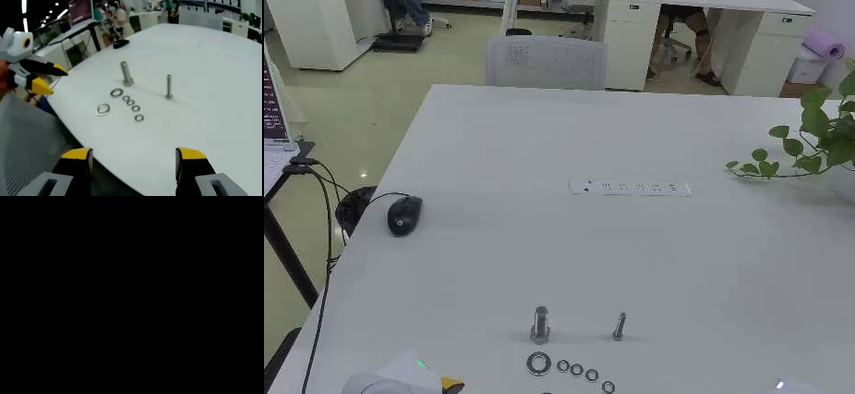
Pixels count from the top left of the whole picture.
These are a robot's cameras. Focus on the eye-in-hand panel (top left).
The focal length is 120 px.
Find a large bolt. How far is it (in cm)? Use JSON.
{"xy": [126, 73], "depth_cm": 31.1}
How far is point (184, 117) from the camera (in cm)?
21.8
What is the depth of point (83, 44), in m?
1.94
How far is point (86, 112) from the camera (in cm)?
28.9
